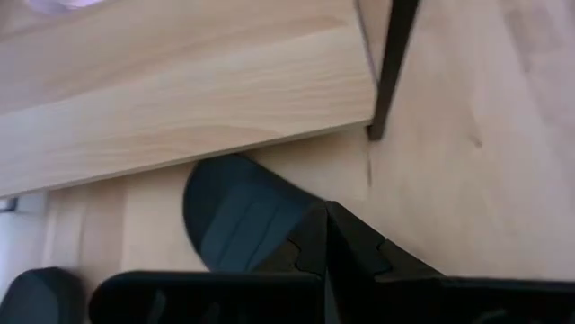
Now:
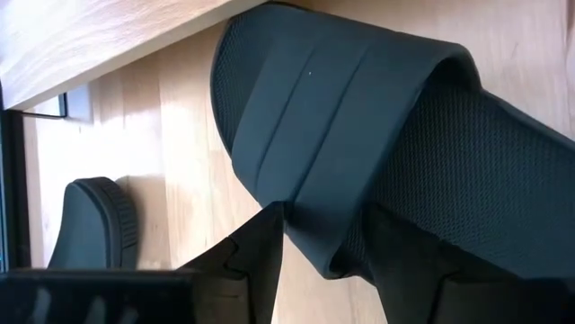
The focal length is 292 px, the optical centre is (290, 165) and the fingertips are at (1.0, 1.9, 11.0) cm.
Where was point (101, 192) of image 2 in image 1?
[57, 278]
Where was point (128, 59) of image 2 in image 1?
[99, 178]
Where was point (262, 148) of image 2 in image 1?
[223, 246]
